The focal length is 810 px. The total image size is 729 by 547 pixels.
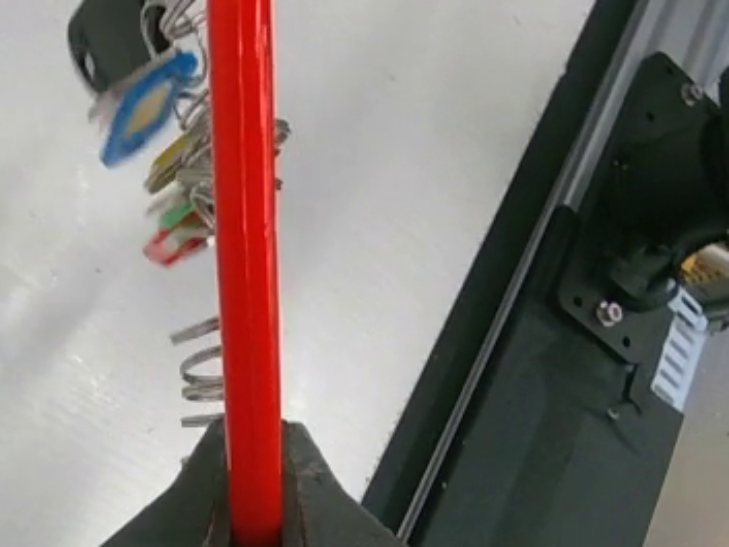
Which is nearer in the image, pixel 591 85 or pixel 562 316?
pixel 562 316

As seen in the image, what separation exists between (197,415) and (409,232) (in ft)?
0.48

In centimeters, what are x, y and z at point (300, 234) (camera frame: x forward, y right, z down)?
(38.5, -3.1, -1.8)

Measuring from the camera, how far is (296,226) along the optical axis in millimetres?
385

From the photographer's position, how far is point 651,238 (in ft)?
1.57

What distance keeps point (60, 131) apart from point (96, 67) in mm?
173

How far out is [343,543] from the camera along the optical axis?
0.09 m

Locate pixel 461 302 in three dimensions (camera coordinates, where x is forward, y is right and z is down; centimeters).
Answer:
(43.1, 5.0, 1.6)

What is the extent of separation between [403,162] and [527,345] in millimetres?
117

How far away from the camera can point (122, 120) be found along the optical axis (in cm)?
17.8

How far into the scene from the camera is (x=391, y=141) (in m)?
0.42

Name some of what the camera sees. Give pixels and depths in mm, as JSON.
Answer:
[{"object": "red handle", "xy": [246, 207], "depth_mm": 84}]

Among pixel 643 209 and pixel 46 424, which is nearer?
pixel 46 424

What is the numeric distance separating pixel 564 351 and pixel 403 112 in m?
0.15

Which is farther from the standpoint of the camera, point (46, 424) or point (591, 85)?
point (591, 85)

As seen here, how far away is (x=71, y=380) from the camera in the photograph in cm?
31.4

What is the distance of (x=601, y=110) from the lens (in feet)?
1.67

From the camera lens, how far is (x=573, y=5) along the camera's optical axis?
20.44 inches
